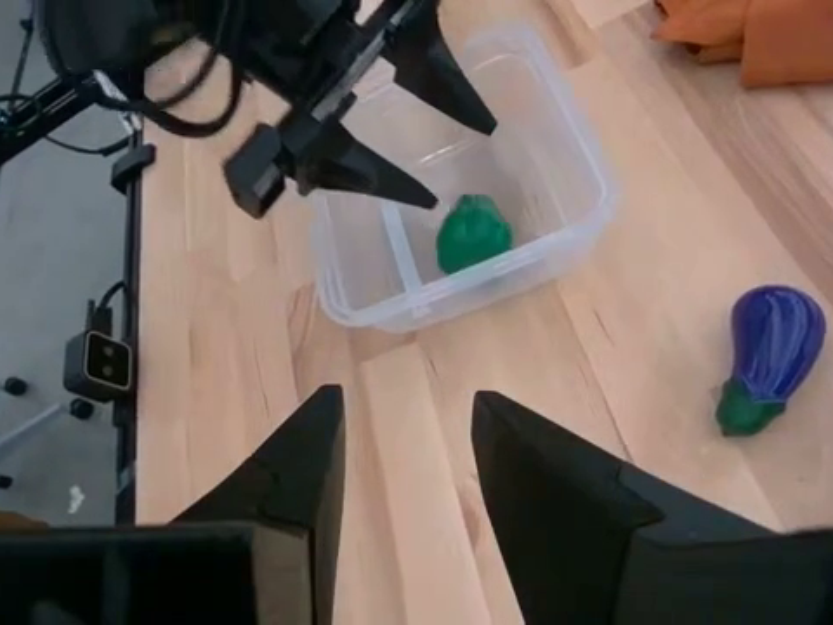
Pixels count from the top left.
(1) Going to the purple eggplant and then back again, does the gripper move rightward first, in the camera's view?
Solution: yes
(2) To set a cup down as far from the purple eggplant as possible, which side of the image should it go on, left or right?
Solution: left
